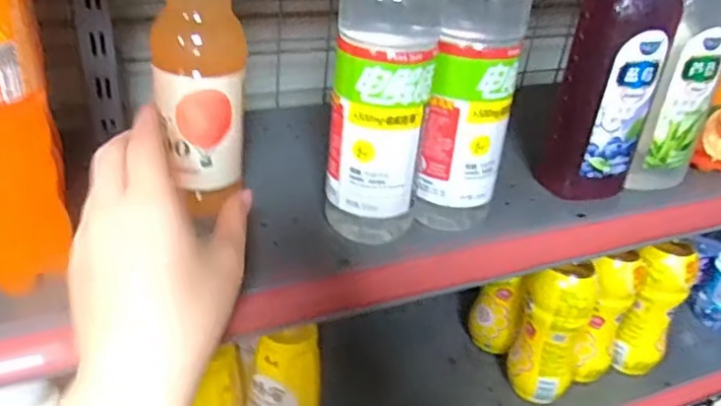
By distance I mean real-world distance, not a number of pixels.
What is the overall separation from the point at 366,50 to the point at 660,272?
46.8 cm

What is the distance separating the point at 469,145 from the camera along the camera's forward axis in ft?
1.367

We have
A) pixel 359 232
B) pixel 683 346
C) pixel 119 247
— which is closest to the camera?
pixel 119 247

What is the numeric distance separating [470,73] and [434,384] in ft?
1.475

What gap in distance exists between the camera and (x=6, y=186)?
0.322 m

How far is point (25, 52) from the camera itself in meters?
0.294

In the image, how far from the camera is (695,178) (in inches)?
23.02

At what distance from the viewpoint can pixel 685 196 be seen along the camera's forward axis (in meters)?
0.572

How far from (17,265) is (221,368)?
0.187m

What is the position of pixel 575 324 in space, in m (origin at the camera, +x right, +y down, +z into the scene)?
(0.217, 0.123, 0.631)

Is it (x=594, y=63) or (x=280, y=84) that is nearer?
(x=594, y=63)

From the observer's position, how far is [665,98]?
497mm

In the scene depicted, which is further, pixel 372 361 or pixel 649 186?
pixel 372 361

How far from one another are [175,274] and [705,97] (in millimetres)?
444

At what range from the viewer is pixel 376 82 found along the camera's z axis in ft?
1.199

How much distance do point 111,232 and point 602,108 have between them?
36.9 centimetres

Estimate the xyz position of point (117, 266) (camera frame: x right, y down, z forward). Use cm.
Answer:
(-11.4, 3.0, 27.6)

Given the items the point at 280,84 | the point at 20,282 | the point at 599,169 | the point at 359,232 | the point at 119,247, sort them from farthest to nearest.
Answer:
the point at 280,84, the point at 599,169, the point at 359,232, the point at 20,282, the point at 119,247

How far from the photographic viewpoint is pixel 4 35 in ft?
0.918

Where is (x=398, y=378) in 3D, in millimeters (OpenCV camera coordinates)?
(45, 213, 739)

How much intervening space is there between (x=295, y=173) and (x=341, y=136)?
15.6 cm

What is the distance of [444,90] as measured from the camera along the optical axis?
0.400 m

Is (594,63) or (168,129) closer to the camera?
(168,129)
